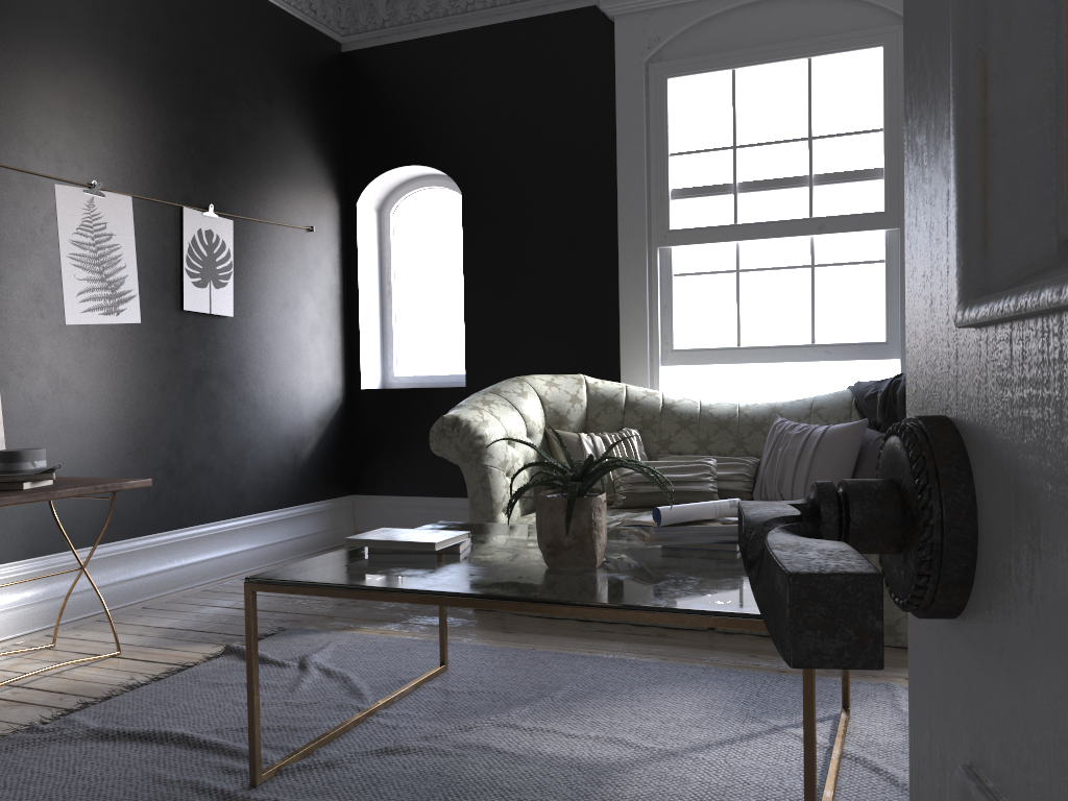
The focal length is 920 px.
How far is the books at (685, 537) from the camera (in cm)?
280.3
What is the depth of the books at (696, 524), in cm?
278.1
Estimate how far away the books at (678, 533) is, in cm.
279.9
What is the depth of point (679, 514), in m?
2.748
